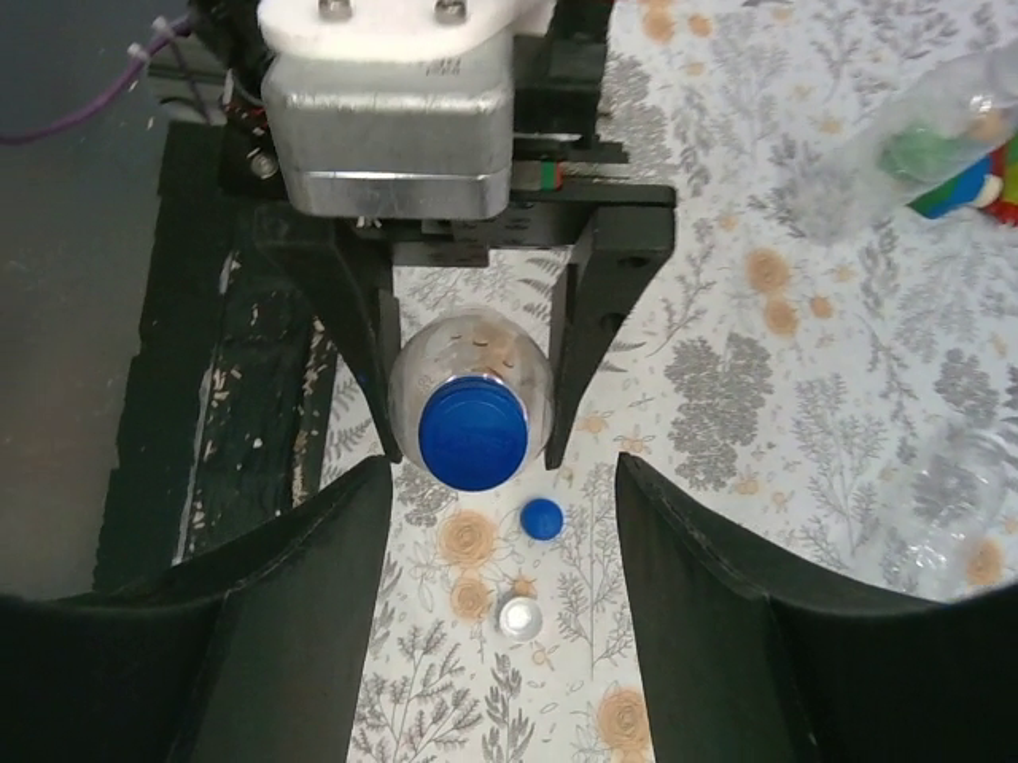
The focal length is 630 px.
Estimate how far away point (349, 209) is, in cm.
11.5
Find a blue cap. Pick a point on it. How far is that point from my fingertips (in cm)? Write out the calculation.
Where the fingertips would meet: pixel (503, 469), depth ≈ 14.9 cm
Blue cap: pixel (471, 433), depth ≈ 16.6 cm
Forward = object depth - fingertip depth = 16.6 - 14.9 = 1.7 cm
Right of the fingertips ≈ -0.9 cm
Down from the fingertips ≈ -0.7 cm
Total distance = sqrt(forward^2 + right^2 + down^2) = sqrt(1.7^2 + (-0.9)^2 + (-0.7)^2) = 2.0 cm
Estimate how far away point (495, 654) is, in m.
0.44
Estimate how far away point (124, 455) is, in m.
0.43
